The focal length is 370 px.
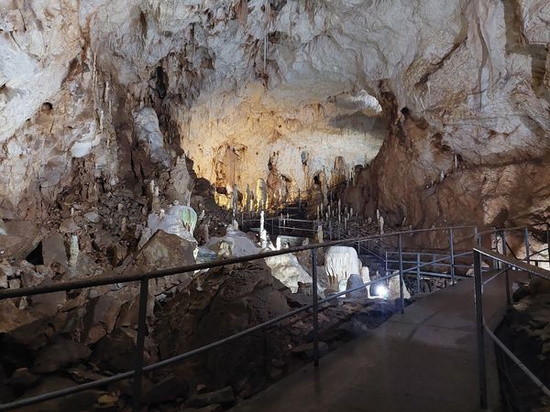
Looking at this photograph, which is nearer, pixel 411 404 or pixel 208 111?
pixel 411 404

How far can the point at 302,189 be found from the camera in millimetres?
26000

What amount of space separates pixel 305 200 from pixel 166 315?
2003cm

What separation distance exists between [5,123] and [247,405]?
9072mm

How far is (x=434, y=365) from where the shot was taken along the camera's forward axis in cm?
297

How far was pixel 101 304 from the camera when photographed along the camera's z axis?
19.5 ft

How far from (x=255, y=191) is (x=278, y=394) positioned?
23.8m

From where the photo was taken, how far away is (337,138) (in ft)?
71.4

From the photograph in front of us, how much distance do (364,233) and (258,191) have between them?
10216 millimetres

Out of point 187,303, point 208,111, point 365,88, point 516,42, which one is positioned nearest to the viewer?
point 187,303

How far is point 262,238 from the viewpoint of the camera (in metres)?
16.3

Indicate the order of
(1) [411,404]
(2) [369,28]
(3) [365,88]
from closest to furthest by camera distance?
1. (1) [411,404]
2. (2) [369,28]
3. (3) [365,88]

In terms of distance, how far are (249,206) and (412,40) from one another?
16279 millimetres

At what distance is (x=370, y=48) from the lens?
1305 cm

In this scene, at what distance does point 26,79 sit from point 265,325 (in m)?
7.96

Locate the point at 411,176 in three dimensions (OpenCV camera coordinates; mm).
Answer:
(6209, -1359, 16703)

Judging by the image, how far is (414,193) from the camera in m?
16.7

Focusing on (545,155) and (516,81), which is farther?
(545,155)

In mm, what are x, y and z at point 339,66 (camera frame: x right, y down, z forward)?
(2573, -5565, 14578)

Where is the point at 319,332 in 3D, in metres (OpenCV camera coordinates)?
(0.50, 1.44, 4.14)

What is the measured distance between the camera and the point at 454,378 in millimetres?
2723

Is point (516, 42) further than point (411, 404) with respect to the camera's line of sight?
Yes

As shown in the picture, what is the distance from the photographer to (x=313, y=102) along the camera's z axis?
1853 cm
